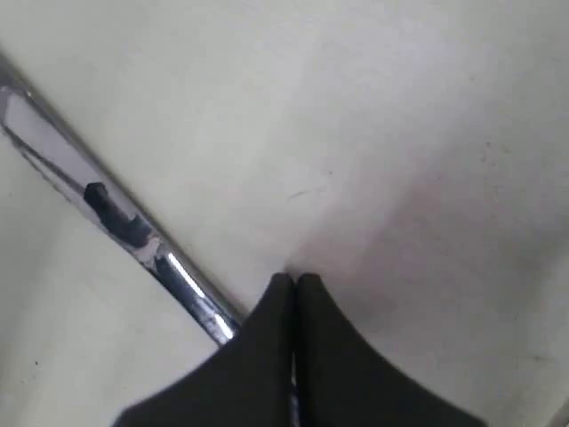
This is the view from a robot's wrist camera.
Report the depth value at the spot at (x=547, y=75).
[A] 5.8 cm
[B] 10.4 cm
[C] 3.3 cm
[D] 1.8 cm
[B]
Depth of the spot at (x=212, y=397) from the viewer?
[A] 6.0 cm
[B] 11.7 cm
[A]
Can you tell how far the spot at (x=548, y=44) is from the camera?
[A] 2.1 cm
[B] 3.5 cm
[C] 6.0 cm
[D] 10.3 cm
[D]
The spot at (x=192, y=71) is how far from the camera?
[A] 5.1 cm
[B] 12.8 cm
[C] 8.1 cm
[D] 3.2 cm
[B]
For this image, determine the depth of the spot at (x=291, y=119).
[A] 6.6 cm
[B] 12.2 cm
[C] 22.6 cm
[B]
